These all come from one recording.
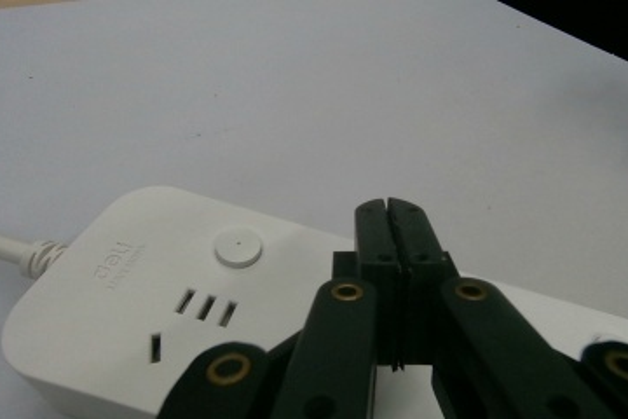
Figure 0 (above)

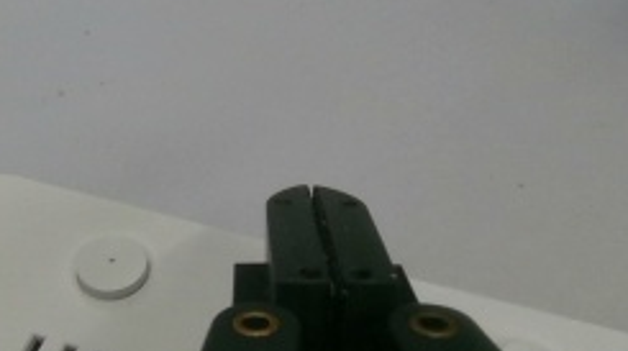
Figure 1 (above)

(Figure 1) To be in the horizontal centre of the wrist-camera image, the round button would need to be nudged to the right.
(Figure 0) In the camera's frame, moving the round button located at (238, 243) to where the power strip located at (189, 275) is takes 12 mm left, 8 mm down and 9 mm back.
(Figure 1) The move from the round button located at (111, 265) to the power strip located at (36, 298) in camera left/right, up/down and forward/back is 13 mm left, 6 mm down and 5 mm back.
